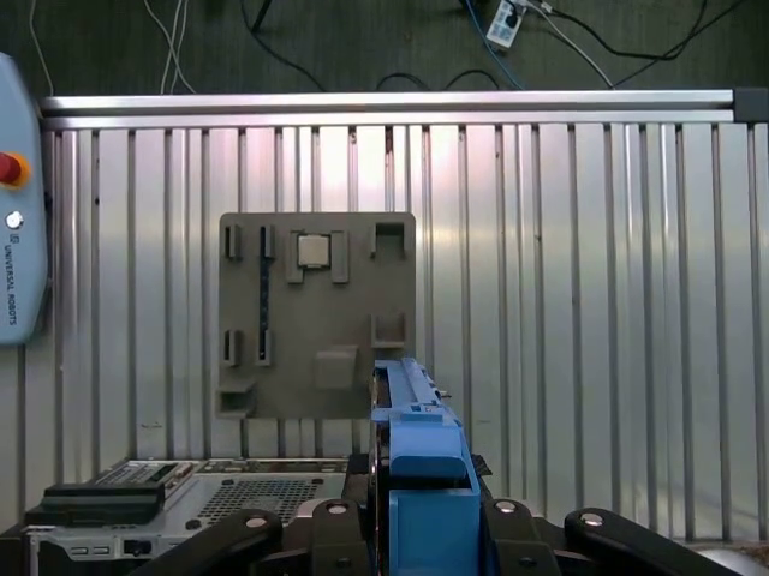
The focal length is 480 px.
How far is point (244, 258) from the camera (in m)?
0.50
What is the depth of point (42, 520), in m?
0.35
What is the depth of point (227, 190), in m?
0.52
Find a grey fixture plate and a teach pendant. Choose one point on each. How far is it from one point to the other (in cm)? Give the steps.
Grey fixture plate: pixel (319, 318), depth ≈ 50.2 cm
Teach pendant: pixel (18, 204), depth ≈ 47.4 cm
Offset across the image ≈ 32.1 cm
Depth offset = 50.2 − 47.4 = 2.8 cm
Straight-line distance = √(offset across the image² + depth offset²) = √(32.1² + 2.8²) = 32.2 cm
